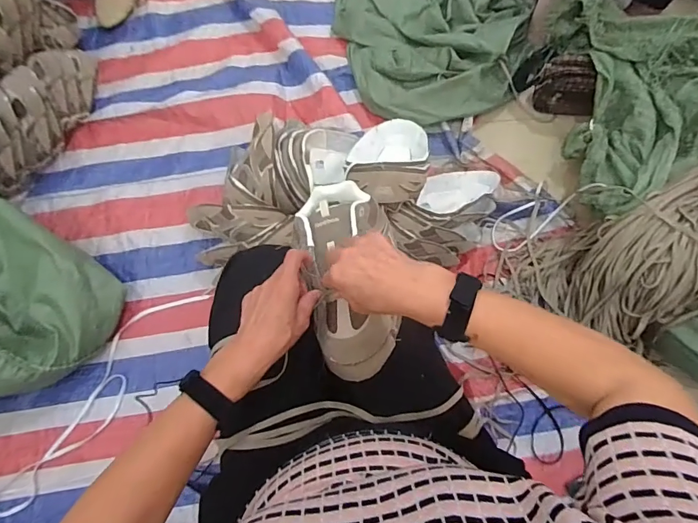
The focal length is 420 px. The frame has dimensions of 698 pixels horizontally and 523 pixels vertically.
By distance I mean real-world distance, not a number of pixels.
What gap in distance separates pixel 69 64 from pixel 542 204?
1155 millimetres

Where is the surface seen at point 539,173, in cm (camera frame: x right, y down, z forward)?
(44.6, -20.6, 98.6)

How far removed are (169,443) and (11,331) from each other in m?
0.644

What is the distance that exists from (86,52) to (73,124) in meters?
0.220

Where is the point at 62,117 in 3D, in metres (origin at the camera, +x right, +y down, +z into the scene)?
(-0.648, -0.327, 0.974)

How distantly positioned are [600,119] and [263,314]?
32.95 inches

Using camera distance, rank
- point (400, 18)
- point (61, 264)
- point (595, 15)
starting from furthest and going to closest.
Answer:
1. point (400, 18)
2. point (595, 15)
3. point (61, 264)

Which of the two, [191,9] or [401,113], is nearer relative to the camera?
[401,113]

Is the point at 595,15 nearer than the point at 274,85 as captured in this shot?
Yes

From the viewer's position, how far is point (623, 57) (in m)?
0.867

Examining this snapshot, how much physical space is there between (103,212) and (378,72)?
2.358ft

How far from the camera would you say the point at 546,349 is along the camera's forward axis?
0.371 m

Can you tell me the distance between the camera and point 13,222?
32.81 inches

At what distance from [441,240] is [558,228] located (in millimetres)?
298

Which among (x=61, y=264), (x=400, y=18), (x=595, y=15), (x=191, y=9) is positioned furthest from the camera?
(x=191, y=9)

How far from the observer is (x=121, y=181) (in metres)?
1.028

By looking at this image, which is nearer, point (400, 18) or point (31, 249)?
point (31, 249)

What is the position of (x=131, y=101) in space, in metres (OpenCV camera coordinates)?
(-0.534, -0.393, 1.051)

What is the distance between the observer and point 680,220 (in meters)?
0.692

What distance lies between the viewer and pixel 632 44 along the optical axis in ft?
2.799

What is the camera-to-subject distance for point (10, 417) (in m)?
0.813

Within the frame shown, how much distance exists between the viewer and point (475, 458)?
472mm

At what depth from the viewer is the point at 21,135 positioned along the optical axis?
90.7 centimetres
